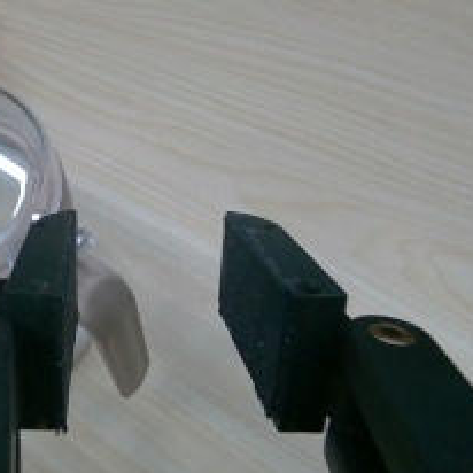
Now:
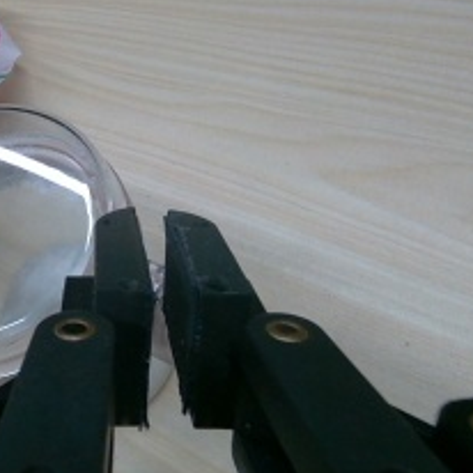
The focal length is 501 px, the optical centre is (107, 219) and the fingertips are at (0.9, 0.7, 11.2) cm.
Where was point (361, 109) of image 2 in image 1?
[285, 149]
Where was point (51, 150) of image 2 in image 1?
[2, 135]
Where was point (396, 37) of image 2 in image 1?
[323, 94]
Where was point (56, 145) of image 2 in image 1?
[8, 131]
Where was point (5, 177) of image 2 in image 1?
out of view
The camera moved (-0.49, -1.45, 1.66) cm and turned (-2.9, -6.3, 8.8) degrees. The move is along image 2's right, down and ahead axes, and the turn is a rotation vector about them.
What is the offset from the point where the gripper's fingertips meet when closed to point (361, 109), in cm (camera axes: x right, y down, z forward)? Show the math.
Same point in image 1: (285, 149)
Lens distortion: small
Corrected for the turn = (285, 149) rotated by (2.9, 6.3, -8.8) degrees = (336, 87)
Shift in x = 336 - 361 = -25 px
Pixels from centre = 336 - 107 = 229 px
Depth = (focal length × move right - pixels from centre × move ahead) / shift = (501 × (-0.49) - 229 × 1.66) / (-25) = (-245.49 - 380.14) / (-25) = -625.63 / (-25) = 25.0 cm
Right of the camera ≈ 12.8 cm
Down from the camera ≈ -5.6 cm
Offset = (right, down, depth) - fingertips = (12.8, -5.6, 25.0) - (0.9, 0.7, 11.2) = (11.9, -6.3, 13.8) cm
Would the fingertips close on that exact spot? no
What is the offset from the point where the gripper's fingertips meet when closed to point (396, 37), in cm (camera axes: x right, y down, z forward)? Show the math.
Same point in image 1: (323, 94)
Lens distortion: small
Corrected for the turn = (323, 94) rotated by (2.9, 6.3, -8.8) degrees = (370, 21)
Shift in x = 370 - 396 = -26 px
Pixels from centre = 370 - 107 = 263 px
Depth = (focal length × move right - pixels from centre × move ahead) / shift = (501 × (-0.49) - 263 × 1.66) / (-26) = (-245.49 - 436.58) / (-26) = -682.07 / (-26) = 26.2 cm
Right of the camera ≈ 15.3 cm
Down from the camera ≈ -9.6 cm
Offset = (right, down, depth) - fingertips = (15.3, -9.6, 26.2) - (0.9, 0.7, 11.2) = (14.4, -10.3, 15.0) cm
Would the fingertips close on that exact spot? no
